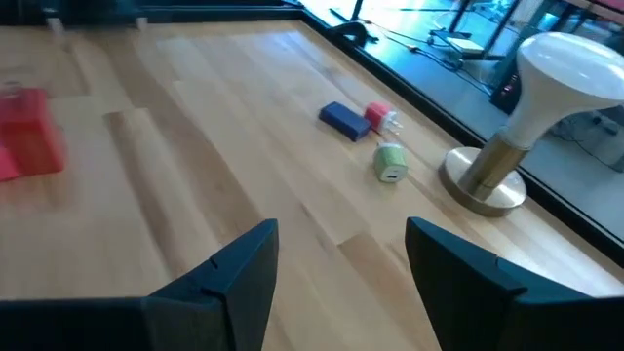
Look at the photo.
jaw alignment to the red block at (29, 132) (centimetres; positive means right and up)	(-23.3, 0.2)
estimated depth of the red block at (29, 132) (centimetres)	24.0
